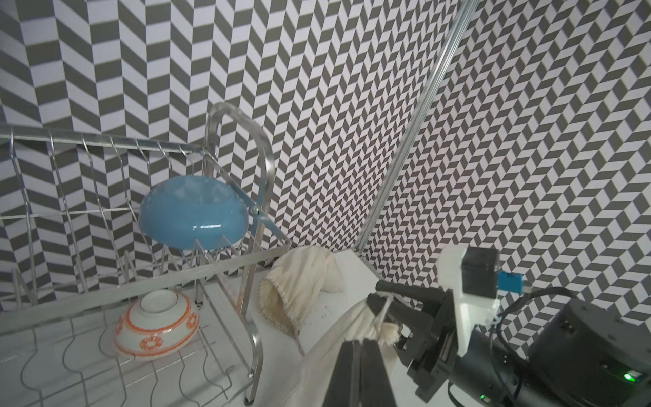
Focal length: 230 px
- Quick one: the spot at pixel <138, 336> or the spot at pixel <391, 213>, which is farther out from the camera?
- the spot at pixel <391, 213>
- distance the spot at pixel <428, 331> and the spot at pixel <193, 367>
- 0.438 m
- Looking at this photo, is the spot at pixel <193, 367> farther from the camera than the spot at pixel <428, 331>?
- yes
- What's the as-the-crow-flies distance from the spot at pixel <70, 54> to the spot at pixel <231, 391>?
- 0.515 m
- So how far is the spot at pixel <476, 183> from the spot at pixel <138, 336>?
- 0.798 m
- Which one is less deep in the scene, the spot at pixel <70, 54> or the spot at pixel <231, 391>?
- the spot at pixel <70, 54>
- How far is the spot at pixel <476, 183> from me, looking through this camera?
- 0.648 m
